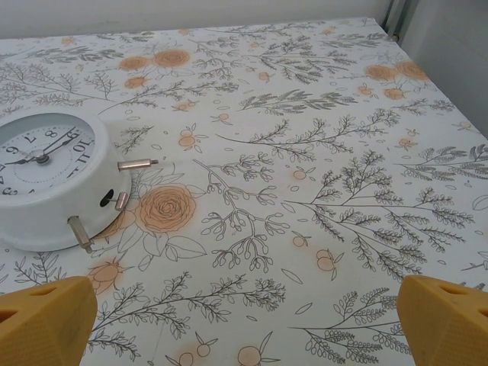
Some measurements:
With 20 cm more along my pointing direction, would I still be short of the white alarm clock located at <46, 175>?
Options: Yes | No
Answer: No
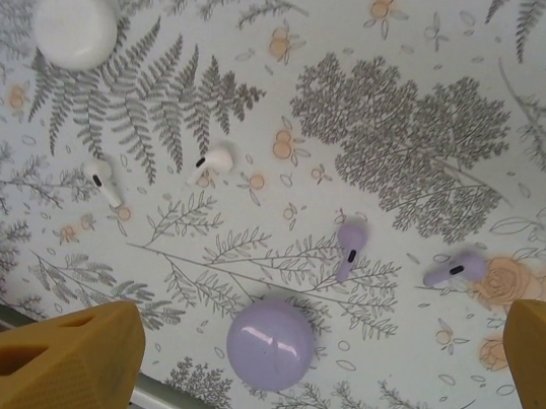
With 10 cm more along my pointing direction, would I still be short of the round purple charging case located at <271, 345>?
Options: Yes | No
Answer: No
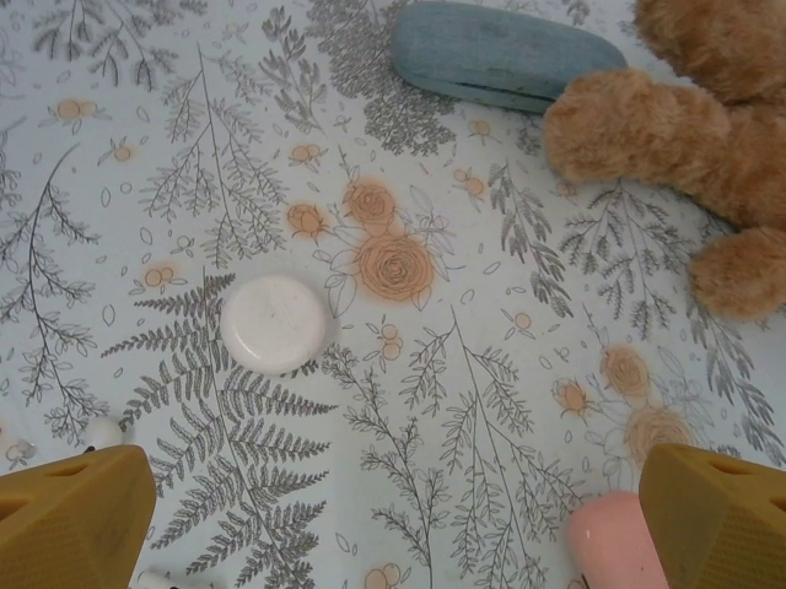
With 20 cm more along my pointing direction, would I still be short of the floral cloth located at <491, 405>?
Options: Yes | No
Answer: No
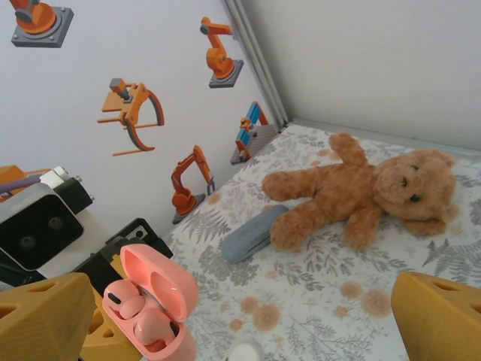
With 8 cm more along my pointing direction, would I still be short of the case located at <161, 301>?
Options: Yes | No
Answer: No
